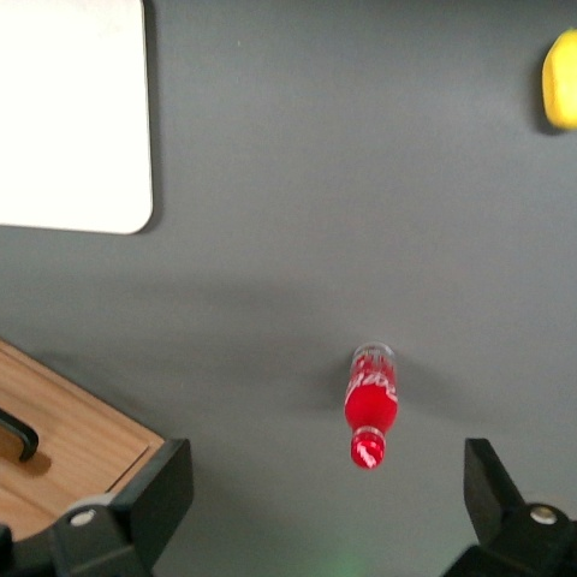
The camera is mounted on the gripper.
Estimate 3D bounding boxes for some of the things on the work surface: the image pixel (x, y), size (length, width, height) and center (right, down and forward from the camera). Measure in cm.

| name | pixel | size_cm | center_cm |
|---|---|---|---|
| red soda bottle | [372, 399] | [4.5, 4.4, 17.8] | [8.2, 10.3, 45.4] |

